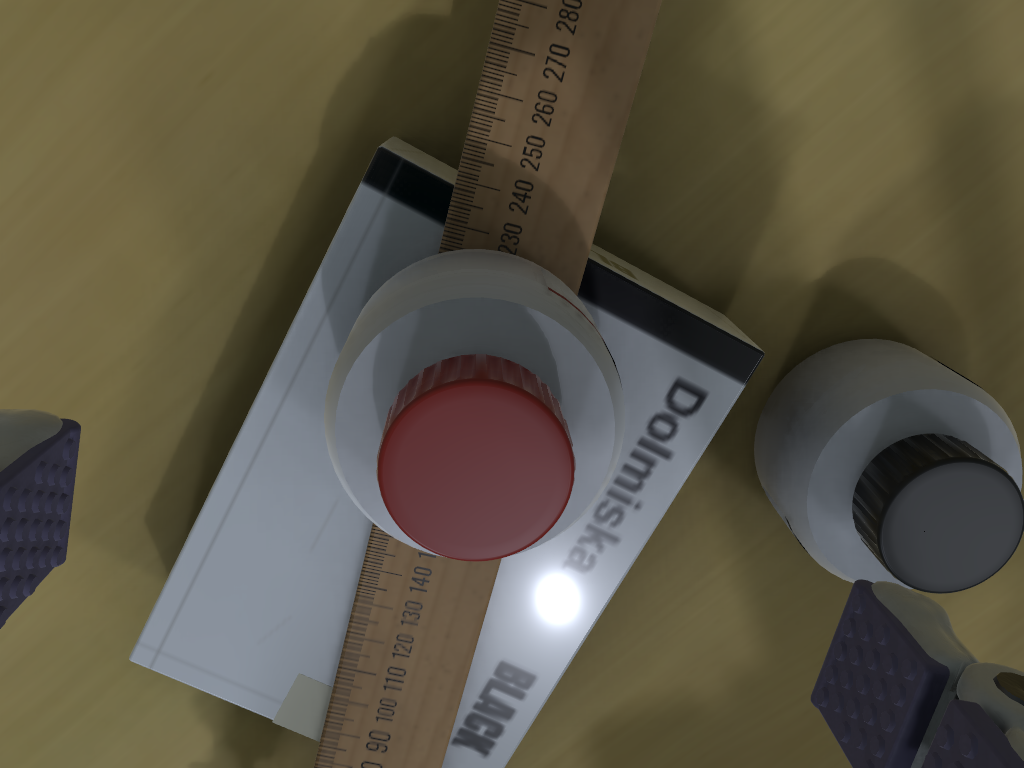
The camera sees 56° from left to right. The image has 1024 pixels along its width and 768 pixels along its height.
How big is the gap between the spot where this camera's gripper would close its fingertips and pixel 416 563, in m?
0.103

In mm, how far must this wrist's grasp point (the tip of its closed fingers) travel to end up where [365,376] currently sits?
56

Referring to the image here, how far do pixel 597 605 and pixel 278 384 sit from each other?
0.329 ft

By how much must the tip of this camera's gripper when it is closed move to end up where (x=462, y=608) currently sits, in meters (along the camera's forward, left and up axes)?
(0.104, 0.006, -0.030)

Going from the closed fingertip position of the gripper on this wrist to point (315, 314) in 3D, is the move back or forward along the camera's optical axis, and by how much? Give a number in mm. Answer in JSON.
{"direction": "forward", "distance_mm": 83}

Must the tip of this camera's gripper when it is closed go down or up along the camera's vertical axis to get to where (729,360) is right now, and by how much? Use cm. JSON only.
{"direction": "up", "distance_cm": 3.3}

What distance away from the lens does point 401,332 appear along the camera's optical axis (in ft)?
0.614

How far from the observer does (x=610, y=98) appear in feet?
0.705

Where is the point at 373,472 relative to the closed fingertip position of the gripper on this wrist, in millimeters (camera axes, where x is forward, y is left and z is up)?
(48, 21, 10)

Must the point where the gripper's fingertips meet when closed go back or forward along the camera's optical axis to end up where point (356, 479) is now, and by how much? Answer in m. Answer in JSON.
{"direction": "forward", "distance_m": 0.049}

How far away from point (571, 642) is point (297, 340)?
10.7cm

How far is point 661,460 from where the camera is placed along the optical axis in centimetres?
24.5

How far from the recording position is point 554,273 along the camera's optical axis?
0.742ft

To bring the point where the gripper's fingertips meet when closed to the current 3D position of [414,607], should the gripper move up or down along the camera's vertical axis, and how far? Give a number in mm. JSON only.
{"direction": "down", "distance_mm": 30}

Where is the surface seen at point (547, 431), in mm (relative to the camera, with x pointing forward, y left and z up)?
(173, -6, -8)

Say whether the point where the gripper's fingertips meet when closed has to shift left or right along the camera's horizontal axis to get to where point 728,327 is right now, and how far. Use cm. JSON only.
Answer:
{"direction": "right", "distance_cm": 6.2}

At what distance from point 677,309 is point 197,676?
0.158 meters

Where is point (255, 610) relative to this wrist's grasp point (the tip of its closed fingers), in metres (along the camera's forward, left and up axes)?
(0.105, 0.060, -0.031)

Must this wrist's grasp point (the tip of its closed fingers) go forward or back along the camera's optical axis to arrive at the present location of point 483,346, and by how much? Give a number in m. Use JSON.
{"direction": "forward", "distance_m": 0.040}

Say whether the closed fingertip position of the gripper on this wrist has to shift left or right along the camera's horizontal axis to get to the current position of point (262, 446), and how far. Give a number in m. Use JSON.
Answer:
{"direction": "left", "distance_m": 0.055}
